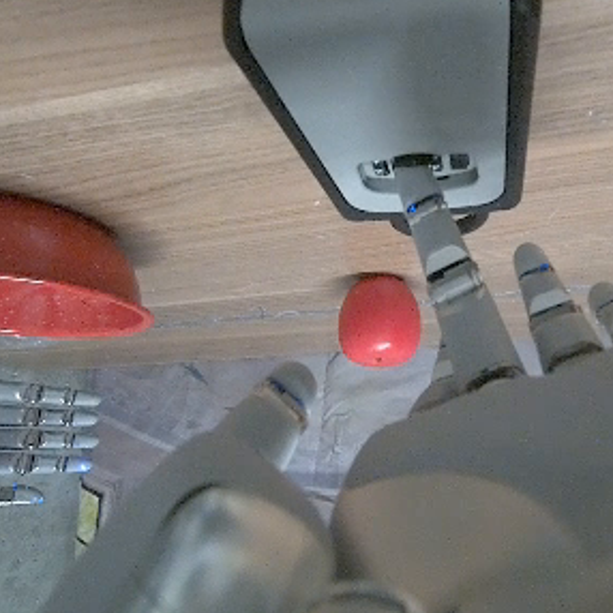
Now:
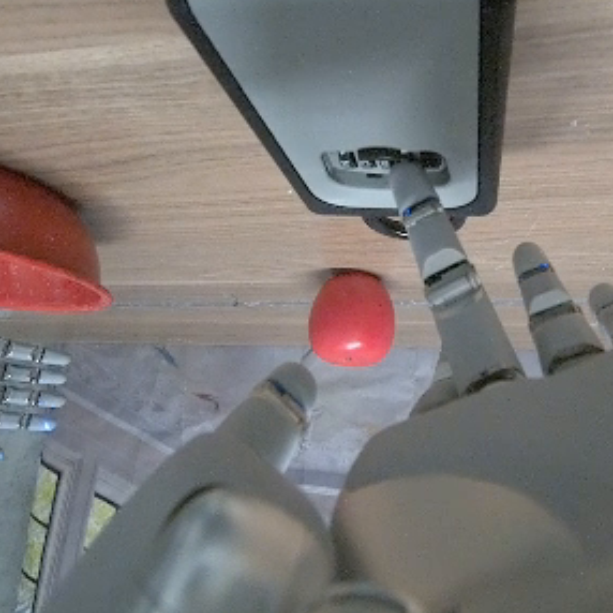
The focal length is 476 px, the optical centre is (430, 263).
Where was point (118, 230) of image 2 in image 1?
[153, 253]
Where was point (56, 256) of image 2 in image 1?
[100, 281]
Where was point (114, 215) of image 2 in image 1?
[149, 239]
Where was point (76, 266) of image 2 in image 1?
[118, 290]
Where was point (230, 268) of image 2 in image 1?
[258, 282]
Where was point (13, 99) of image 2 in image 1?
[60, 138]
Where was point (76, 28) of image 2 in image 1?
[121, 68]
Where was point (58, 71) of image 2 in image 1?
[104, 109]
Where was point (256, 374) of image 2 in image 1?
hidden
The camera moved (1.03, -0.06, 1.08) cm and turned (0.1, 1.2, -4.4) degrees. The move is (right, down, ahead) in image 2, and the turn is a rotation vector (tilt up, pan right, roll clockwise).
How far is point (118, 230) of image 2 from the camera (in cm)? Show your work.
Same point in image 1: (153, 253)
Lens distortion: small
Corrected for the turn = (153, 253) rotated by (-0.1, -1.2, 4.4) degrees = (141, 232)
Disparity in x = 141 − 118 = 23 px
Pixels from centre = 141 − 430 = -289 px
Depth = (focal length × move right − pixels from centre × move ahead) ÷ disparity = (476 × 1.03 − (-289) × 1.08) ÷ 23 = (490.28 − (-312.12)) ÷ 23 = 802.4 ÷ 23 = 34.9 cm
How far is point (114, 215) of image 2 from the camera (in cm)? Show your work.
Same point in image 1: (149, 239)
Lens distortion: small
Corrected for the turn = (149, 239) rotated by (-0.1, -1.2, 4.4) degrees = (138, 217)
Disparity in x = 138 − 114 = 24 px
Pixels from centre = 138 − 430 = -292 px
Depth = (focal length × move right − pixels from centre × move ahead) ÷ disparity = (476 × 1.03 − (-292) × 1.08) ÷ 24 = (490.28 − (-315.36)) ÷ 24 = 805.64 ÷ 24 = 33.6 cm
